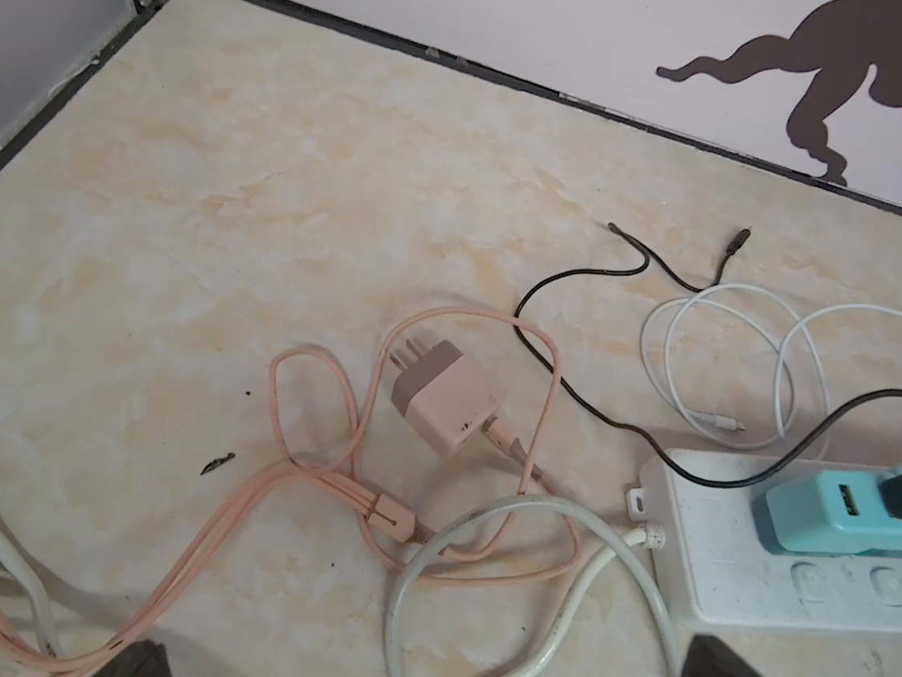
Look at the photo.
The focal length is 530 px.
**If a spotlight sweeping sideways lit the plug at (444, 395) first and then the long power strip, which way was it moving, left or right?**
right

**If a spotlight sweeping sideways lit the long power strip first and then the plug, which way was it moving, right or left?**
left

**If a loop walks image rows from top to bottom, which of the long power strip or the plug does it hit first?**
the plug

